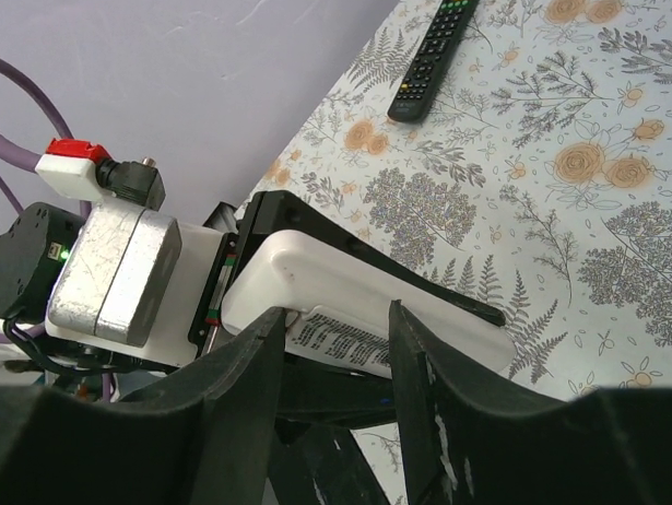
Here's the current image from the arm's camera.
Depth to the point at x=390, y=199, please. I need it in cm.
It's roughly 50.2 centimetres from the lens.
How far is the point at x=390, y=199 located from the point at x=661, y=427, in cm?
Best guess: 47.9 centimetres.
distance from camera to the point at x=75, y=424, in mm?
It's 38 millimetres away.
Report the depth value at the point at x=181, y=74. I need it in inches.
Estimated at 22.5 inches.
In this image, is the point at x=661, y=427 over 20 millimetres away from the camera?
Yep
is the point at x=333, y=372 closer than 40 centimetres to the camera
Yep
